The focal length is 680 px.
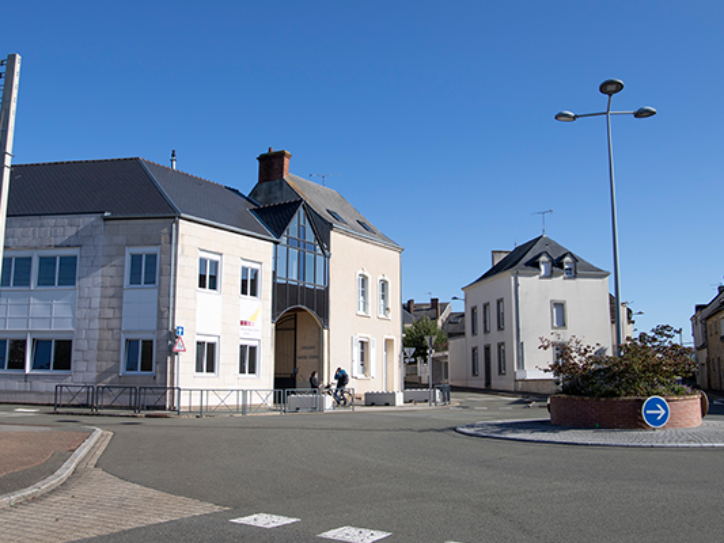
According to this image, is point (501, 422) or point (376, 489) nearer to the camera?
point (376, 489)

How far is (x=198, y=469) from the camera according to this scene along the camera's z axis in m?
9.65

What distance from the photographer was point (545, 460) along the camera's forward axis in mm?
10237

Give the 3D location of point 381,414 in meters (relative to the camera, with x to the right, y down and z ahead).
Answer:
(0.60, 4.58, 21.90)

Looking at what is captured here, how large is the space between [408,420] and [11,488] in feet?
42.1

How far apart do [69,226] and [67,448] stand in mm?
15955

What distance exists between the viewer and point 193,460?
10.5 meters

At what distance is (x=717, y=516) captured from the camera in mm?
6249

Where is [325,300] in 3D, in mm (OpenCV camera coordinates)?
(-1688, 1335, 31223)

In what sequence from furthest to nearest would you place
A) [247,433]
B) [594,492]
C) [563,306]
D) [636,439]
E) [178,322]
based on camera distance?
[563,306] → [178,322] → [247,433] → [636,439] → [594,492]

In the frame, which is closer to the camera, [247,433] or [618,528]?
[618,528]

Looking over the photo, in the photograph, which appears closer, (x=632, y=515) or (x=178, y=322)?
(x=632, y=515)

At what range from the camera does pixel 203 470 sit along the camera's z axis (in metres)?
9.52

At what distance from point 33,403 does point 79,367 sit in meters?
2.12

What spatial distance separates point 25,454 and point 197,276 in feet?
50.3

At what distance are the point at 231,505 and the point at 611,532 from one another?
3675 millimetres

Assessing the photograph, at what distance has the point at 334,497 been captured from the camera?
7.46 m

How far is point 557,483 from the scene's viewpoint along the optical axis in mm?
8156

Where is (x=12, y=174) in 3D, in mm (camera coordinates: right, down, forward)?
(-14886, -4140, 28600)

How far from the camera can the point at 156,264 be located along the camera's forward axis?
24620 mm

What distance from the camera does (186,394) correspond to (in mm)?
23844

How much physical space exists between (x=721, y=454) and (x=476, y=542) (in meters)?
7.05

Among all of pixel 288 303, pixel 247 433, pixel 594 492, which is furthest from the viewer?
pixel 288 303
